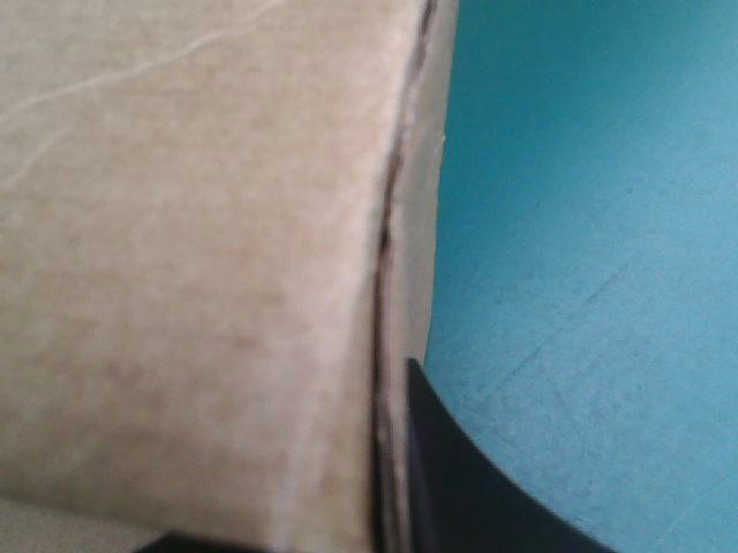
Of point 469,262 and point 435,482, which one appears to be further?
point 469,262

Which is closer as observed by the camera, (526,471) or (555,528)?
(555,528)

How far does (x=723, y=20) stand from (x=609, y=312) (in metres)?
0.175

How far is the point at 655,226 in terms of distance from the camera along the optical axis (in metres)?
0.251

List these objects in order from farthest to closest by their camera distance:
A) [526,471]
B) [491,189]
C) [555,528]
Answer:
[491,189], [526,471], [555,528]

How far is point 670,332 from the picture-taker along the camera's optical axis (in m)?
0.231

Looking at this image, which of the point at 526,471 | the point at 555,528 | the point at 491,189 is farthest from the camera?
the point at 491,189

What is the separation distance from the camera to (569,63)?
0.295m

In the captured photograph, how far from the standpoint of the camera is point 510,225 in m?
0.260

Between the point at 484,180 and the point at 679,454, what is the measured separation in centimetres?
13.8

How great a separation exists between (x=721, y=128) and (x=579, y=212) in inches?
3.14

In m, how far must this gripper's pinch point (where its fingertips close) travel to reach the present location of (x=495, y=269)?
0.143

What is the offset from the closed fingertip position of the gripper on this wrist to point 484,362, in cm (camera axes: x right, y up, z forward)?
(4.7, -1.4, 11.2)

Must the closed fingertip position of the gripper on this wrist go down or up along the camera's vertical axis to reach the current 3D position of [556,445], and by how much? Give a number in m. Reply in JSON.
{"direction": "down", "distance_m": 0.042}

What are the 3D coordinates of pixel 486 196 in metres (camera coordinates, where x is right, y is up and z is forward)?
(0.056, 0.025, 0.268)

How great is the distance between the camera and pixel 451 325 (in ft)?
0.797

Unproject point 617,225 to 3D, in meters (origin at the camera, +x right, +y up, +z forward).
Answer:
(0.110, 0.011, 0.254)

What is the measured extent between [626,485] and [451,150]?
0.163 metres

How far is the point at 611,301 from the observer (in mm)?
239

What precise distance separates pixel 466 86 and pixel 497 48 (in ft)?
0.098

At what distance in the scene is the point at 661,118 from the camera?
274 millimetres

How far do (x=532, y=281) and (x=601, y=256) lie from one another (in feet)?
0.105

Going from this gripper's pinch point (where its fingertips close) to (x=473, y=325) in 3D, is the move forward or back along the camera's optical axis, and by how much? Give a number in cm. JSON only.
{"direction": "forward", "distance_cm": 12.0}

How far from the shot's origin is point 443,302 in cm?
24.8

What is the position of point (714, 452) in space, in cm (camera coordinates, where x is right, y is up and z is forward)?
(12.7, -7.4, 21.0)

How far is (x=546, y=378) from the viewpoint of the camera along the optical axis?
0.748 ft
